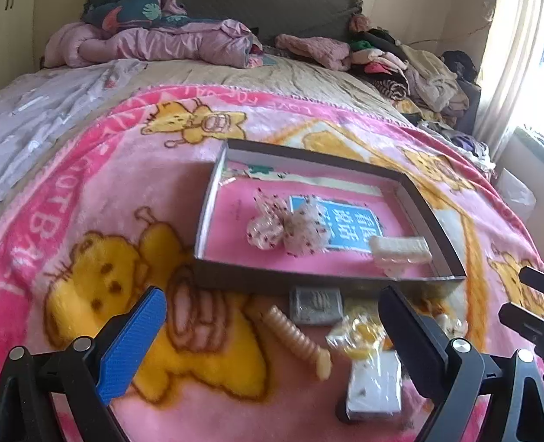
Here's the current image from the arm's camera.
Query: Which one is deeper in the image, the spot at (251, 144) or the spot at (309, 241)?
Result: The spot at (251, 144) is more distant.
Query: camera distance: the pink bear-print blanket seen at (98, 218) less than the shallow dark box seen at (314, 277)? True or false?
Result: false
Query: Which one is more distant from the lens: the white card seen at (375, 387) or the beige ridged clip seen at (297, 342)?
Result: That would be the beige ridged clip.
